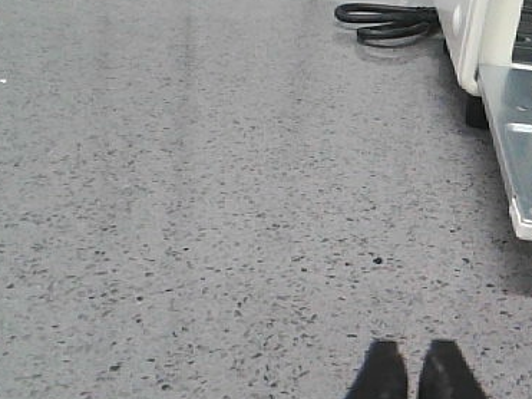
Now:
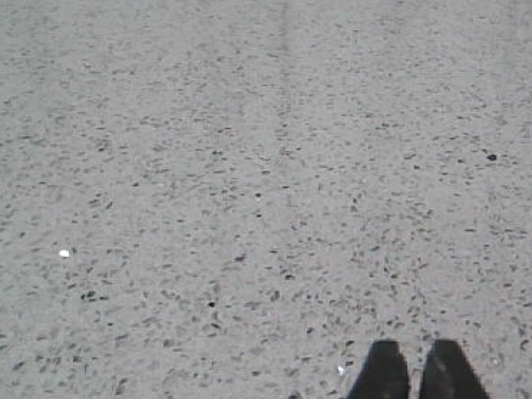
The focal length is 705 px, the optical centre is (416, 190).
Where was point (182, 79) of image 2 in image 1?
[69, 173]
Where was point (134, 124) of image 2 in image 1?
[13, 220]
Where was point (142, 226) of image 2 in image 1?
[14, 332]
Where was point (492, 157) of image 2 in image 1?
[378, 260]
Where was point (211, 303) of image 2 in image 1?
out of view
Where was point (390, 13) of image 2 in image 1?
[288, 111]
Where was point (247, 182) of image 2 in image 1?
[129, 285]
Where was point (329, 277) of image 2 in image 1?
[206, 387]
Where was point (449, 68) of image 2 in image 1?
[342, 168]
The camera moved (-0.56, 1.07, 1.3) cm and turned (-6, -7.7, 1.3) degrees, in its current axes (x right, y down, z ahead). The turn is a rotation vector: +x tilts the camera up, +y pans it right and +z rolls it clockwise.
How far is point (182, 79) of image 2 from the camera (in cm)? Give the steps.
In image 1: (69, 173)
Lens distortion: small
With the camera's turn undone = (69, 173) rotated by (6, 7.7, -1.3) degrees = (177, 108)
Disparity in y = 108 - 79 = 29 px
Pixels from centre = 108 - 190 = -82 px
Depth = (focal length × move down - pixels from centre × move ahead) / disparity = (705 × 1.07 - (-82) × 1.3) / 29 = (754.35 - (-106.6)) / 29 = 860.95 / 29 = 29.7 cm
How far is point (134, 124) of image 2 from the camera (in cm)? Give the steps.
In image 1: (13, 220)
Lens distortion: small
With the camera's turn undone = (13, 220) rotated by (6, 7.7, -1.3) degrees = (130, 154)
Disparity in y = 154 - 124 = 30 px
Pixels from centre = 154 - 190 = -36 px
Depth = (focal length × move down - pixels from centre × move ahead) / disparity = (705 × 1.07 - (-36) × 1.3) / 30 = (754.35 - (-46.8)) / 30 = 801.15 / 30 = 26.7 cm
